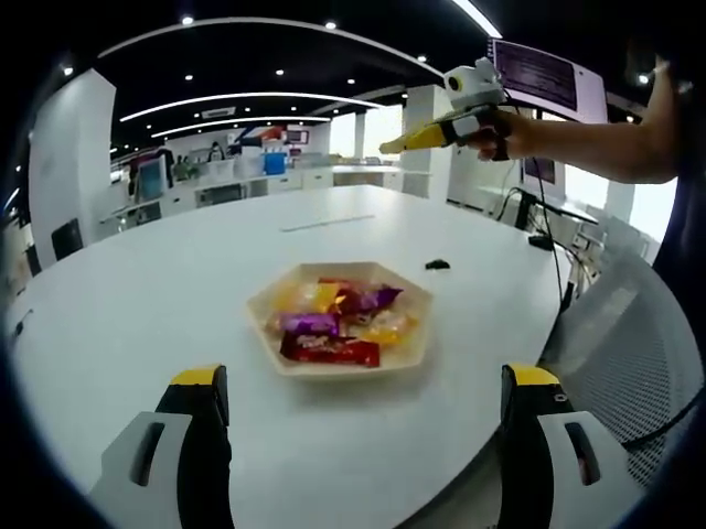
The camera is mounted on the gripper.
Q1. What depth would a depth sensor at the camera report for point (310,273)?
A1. 0.33 m

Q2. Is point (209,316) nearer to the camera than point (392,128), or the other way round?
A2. point (209,316)

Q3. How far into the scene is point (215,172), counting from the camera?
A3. 1.85 m

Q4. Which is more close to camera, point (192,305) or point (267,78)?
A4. point (192,305)

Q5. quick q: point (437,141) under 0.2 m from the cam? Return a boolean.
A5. false

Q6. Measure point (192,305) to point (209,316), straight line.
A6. 0.05 m

